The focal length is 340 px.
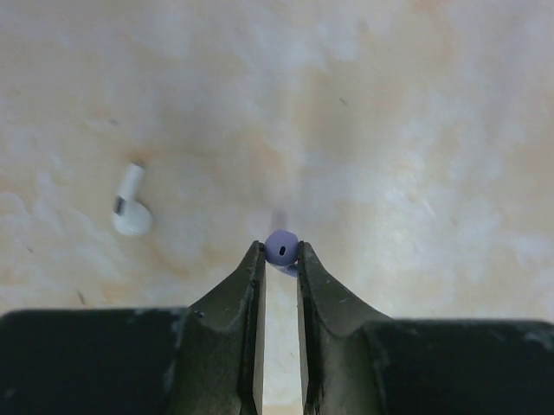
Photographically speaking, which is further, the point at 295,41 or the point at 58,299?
the point at 58,299

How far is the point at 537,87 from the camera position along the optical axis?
15.2 centimetres

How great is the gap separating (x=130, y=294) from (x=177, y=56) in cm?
11.7

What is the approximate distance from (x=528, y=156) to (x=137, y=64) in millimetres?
185

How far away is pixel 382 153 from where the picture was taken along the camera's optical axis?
0.517 feet

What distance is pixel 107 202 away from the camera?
6.26 inches

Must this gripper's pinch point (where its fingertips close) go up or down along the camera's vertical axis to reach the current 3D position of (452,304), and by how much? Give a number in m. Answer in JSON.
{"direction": "down", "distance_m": 0.033}

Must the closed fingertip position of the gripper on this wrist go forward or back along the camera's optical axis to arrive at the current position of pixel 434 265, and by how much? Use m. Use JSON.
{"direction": "forward", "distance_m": 0.025}

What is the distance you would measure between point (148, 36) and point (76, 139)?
2.20 inches

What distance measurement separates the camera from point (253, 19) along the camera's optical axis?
14.1 centimetres

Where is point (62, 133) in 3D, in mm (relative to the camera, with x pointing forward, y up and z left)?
(150, 33, 98)

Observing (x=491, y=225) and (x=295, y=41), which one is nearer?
(x=295, y=41)

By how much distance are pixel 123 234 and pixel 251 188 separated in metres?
0.067

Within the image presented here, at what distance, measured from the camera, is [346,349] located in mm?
45

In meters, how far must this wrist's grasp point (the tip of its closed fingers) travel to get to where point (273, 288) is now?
0.034

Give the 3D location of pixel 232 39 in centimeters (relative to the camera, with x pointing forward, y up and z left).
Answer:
(14.3, 7.2, 2.1)

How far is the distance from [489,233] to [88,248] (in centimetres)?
20.0

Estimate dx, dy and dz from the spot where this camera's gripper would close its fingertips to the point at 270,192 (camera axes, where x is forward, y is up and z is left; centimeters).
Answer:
(1.1, 2.7, 0.6)

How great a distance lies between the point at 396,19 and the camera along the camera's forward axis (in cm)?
14.3

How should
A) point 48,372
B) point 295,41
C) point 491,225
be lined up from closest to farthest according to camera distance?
1. point 48,372
2. point 295,41
3. point 491,225

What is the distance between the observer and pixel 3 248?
16.3cm

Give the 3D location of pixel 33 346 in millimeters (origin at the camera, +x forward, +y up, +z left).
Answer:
(32, -13, 24)

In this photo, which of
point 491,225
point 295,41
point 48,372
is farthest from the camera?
point 491,225

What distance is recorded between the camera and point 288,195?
16.1 cm

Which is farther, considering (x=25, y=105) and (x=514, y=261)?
(x=514, y=261)

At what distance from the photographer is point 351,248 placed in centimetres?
17.0

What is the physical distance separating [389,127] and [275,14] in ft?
0.228
